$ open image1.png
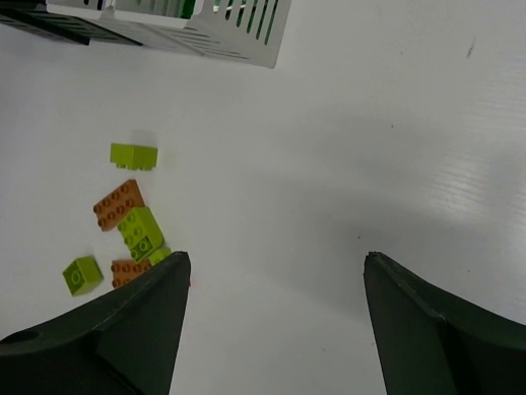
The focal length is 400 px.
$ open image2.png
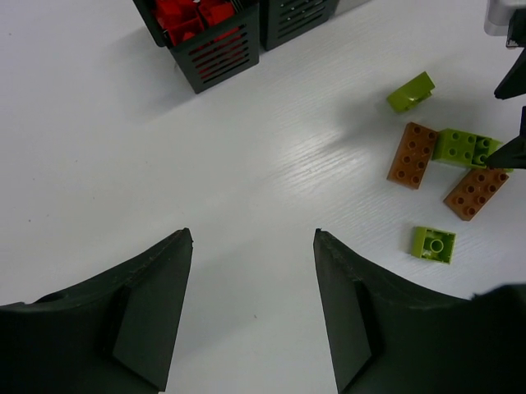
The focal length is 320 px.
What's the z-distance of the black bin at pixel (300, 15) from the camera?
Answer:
0.292 metres
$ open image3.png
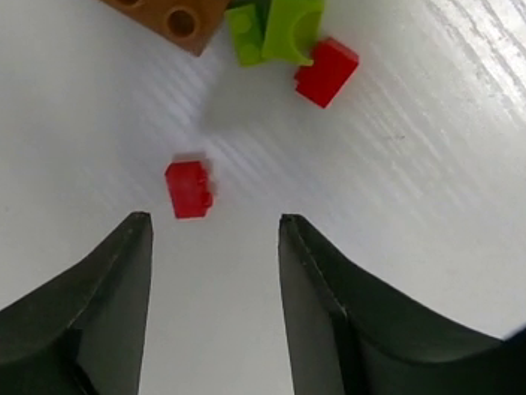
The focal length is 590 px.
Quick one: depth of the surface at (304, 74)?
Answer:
0.155 metres
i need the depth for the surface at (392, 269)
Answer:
0.189 metres
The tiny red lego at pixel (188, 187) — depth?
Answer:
0.176 metres
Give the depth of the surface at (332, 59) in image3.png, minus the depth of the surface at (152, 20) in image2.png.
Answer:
-0.079 metres
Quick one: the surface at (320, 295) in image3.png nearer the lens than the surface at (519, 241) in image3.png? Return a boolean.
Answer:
true
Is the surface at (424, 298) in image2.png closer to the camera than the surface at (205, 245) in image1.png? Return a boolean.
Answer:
true
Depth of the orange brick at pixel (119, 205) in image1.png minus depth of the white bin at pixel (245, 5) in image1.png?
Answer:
0.135 metres
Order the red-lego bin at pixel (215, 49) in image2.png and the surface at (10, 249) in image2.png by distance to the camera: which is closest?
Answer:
the red-lego bin at pixel (215, 49) in image2.png
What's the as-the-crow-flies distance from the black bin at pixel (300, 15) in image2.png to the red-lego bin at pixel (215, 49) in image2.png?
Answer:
0.090 metres
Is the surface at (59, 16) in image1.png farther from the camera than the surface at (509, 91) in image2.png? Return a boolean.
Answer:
true
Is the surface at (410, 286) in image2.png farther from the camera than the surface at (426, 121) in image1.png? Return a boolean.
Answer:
false
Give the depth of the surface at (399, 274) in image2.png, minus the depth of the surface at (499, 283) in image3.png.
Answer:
0.151 metres
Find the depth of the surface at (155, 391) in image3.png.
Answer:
0.232 metres
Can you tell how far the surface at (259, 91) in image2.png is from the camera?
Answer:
0.336 metres
